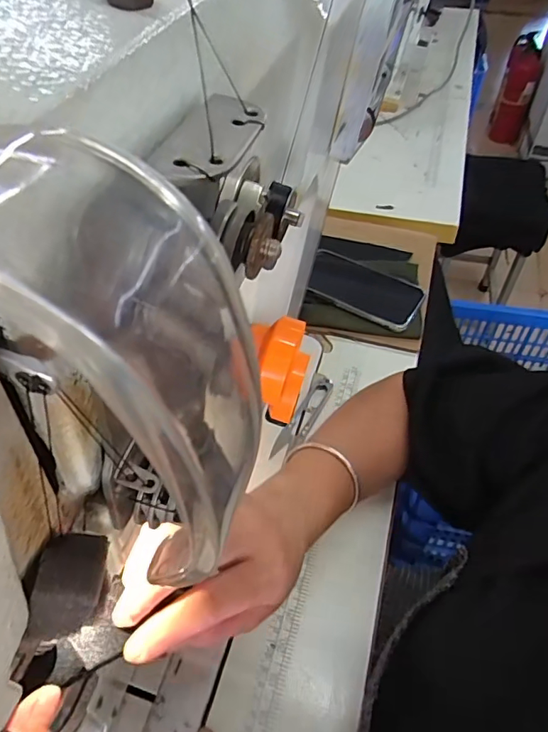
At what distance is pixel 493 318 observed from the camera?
3.045ft

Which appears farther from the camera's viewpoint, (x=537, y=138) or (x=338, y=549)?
(x=537, y=138)

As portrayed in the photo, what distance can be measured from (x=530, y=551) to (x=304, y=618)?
0.669 ft

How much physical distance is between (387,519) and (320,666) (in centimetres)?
13.8

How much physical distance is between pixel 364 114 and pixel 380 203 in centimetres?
57.2

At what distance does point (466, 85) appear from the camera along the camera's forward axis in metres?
1.142

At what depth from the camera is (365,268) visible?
2.191 feet

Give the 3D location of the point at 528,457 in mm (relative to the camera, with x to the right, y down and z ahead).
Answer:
(165, 59, 323)

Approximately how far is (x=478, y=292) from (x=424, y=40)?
0.873 m

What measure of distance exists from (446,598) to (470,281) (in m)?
1.697

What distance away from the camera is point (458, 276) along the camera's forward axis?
1826mm

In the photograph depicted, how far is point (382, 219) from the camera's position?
80.7 cm

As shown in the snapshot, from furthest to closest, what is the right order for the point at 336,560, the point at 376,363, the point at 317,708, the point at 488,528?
the point at 376,363, the point at 336,560, the point at 317,708, the point at 488,528

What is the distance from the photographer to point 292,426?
0.537 metres

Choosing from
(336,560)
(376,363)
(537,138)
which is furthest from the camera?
(537,138)

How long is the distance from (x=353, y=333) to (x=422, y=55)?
108.1 centimetres

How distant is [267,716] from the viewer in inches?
14.73

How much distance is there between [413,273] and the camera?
0.669m

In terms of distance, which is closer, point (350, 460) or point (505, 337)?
point (350, 460)

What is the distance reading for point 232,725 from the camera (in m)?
0.370

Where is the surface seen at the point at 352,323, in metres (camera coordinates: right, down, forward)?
(0.098, -0.054, 0.624)

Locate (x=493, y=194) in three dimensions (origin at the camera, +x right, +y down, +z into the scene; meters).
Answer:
(0.599, -0.468, 1.358)

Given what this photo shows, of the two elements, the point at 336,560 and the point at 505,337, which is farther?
the point at 505,337
